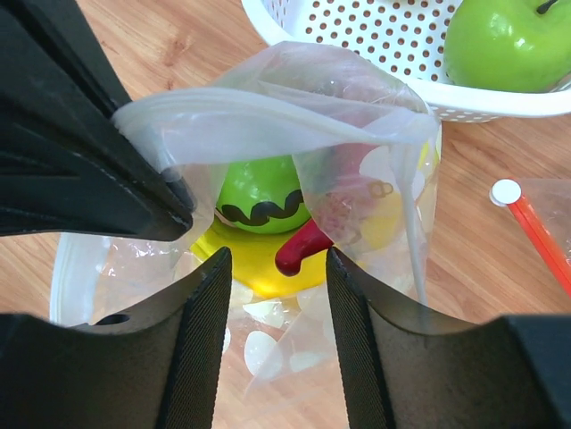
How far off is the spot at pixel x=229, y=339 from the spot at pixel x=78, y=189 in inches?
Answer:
That's roughly 8.8 inches.
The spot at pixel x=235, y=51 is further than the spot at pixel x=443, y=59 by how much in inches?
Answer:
Just about 1.7 inches.
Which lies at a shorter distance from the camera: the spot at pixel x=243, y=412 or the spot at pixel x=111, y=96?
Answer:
Closer: the spot at pixel x=111, y=96
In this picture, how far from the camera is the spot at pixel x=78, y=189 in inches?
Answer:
Roughly 2.6 inches from the viewpoint.
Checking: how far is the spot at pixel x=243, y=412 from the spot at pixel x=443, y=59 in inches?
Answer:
Approximately 11.8 inches.
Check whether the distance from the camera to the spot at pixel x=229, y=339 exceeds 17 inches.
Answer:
No
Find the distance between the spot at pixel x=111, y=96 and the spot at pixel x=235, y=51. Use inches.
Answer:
It comes to 10.1 inches.
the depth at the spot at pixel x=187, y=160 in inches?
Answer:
Depth: 3.2 inches.
